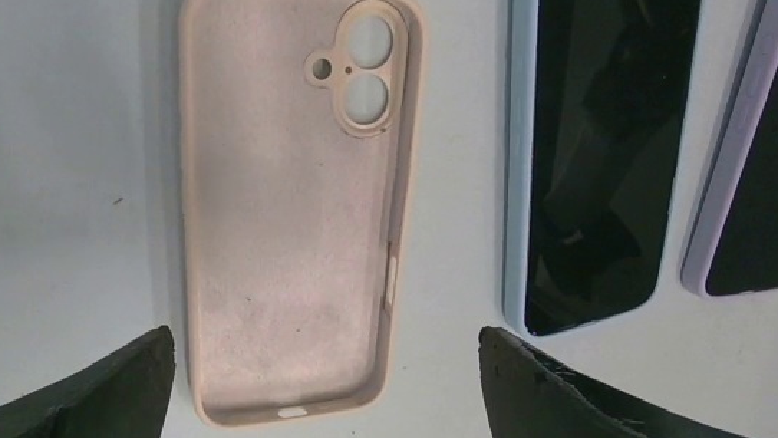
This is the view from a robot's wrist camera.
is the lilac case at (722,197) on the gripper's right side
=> yep
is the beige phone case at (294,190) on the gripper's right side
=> nope
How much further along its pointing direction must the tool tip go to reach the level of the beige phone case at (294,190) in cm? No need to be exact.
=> approximately 6 centimeters
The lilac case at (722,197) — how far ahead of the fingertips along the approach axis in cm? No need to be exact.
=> approximately 10 centimeters
